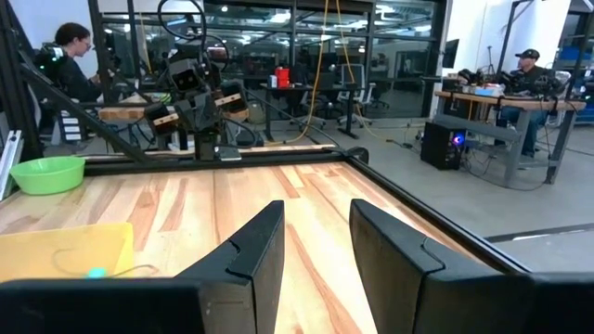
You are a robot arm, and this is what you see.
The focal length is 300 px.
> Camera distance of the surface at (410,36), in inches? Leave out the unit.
199.9
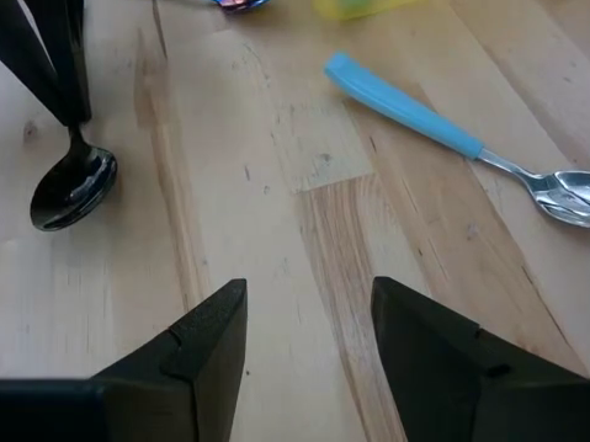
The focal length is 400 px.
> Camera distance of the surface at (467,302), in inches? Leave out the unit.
6.4
